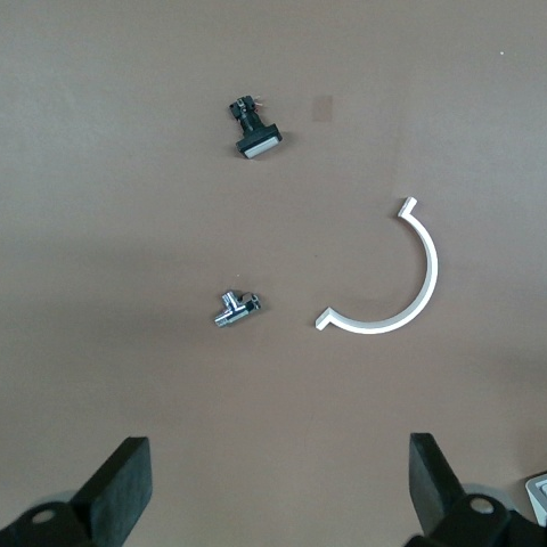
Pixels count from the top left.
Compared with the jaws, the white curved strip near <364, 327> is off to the right.
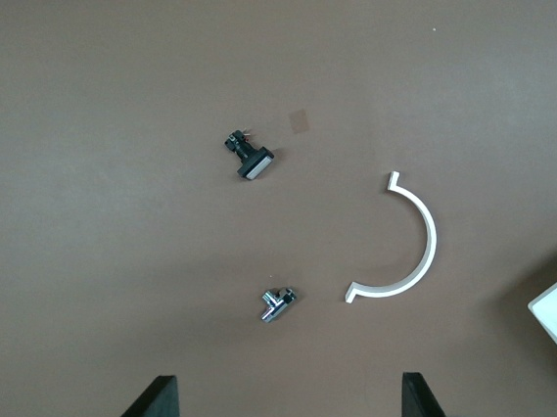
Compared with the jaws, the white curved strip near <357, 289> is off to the right.
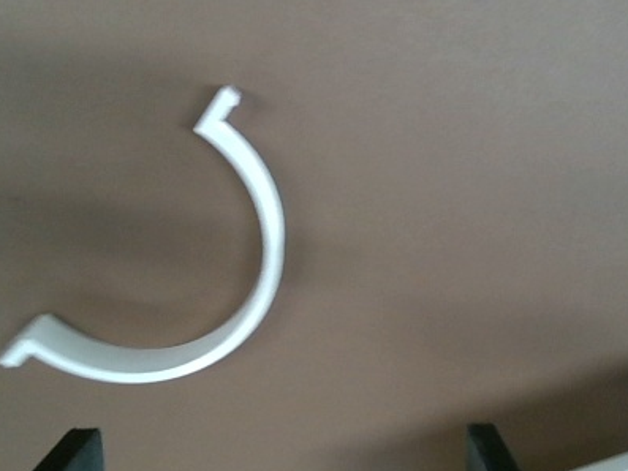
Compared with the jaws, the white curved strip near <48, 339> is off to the left.
